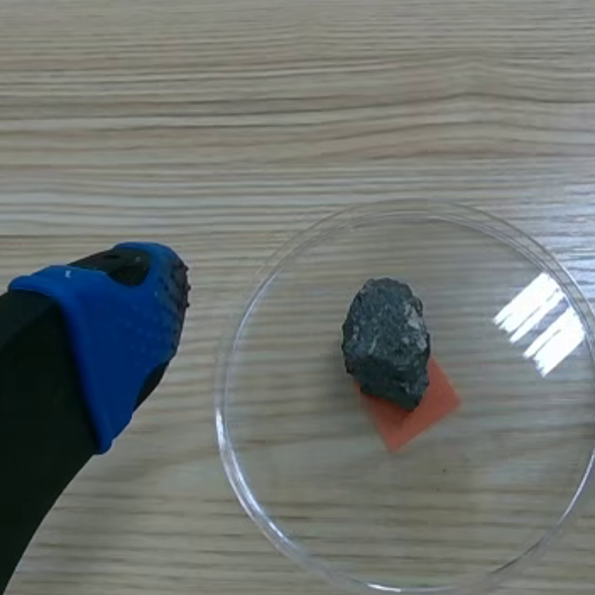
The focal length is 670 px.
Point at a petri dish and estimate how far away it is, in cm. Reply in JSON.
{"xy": [431, 519], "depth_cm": 15.6}
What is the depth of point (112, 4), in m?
0.210
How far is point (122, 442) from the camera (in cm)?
16.6
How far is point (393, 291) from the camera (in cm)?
15.6
